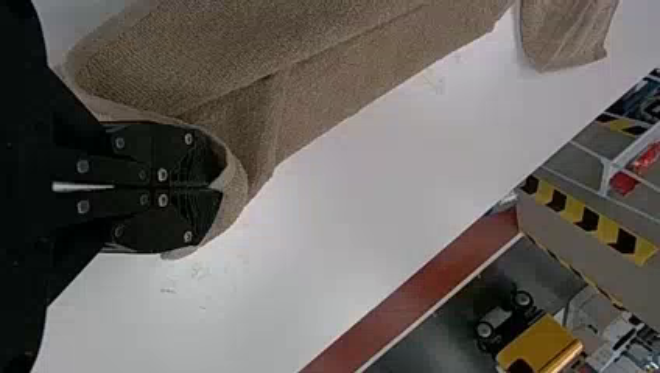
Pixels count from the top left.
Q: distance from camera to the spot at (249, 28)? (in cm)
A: 23.2 centimeters.
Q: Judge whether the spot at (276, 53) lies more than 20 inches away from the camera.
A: No.
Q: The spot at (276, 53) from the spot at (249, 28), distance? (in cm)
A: 2.4 centimeters or so.
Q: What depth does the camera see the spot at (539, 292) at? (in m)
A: Around 4.249 meters.
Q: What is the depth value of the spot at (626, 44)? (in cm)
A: 49.0 centimeters from the camera.
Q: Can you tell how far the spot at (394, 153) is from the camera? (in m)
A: Roughly 0.383 meters from the viewpoint.
